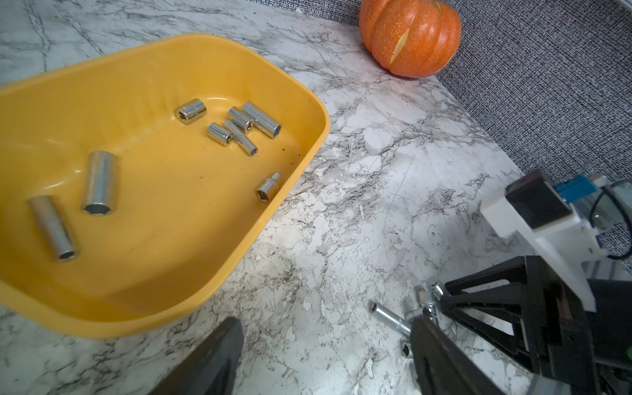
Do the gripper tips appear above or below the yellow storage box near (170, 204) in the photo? below
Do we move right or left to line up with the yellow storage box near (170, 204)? left
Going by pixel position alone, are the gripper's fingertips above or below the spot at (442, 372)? above
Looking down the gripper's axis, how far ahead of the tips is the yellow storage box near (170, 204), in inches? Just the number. 4
